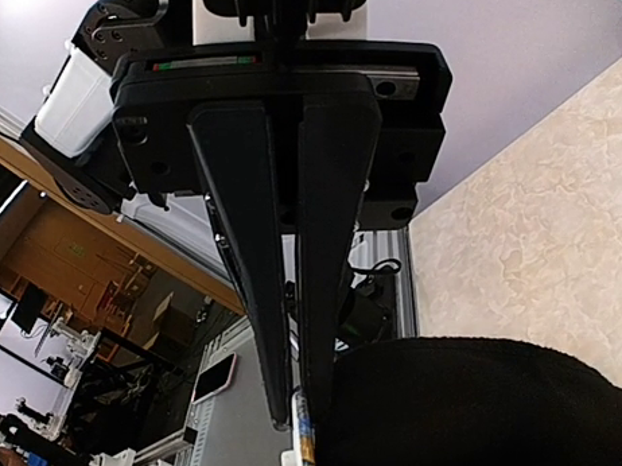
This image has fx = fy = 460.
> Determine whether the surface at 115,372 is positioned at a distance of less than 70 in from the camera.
No.
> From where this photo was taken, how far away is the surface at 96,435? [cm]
311 cm.
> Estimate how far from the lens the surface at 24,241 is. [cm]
460 cm.
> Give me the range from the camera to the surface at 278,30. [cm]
12 cm.
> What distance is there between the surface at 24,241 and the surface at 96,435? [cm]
266 cm.
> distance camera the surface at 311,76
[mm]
116 mm.
